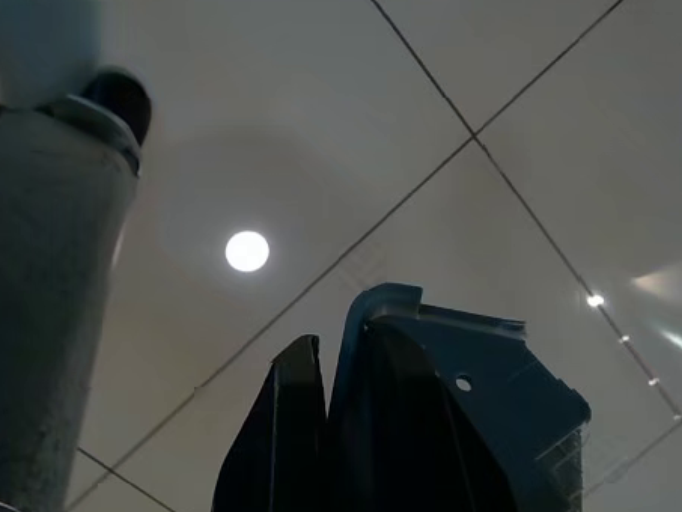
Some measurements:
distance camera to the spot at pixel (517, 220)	75cm
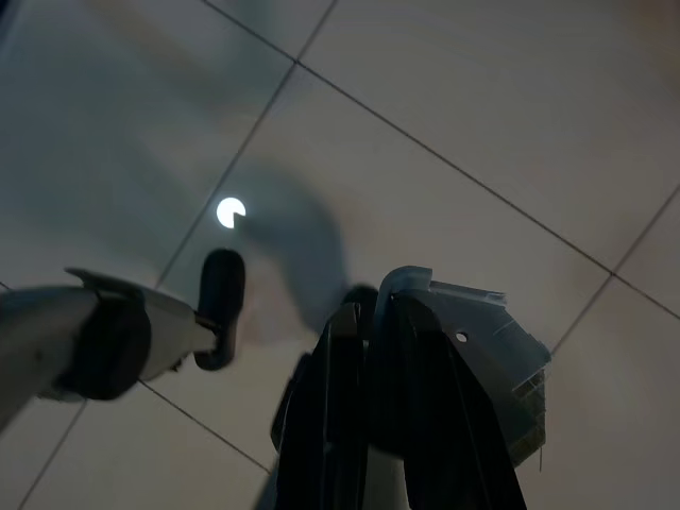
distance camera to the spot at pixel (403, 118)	67cm
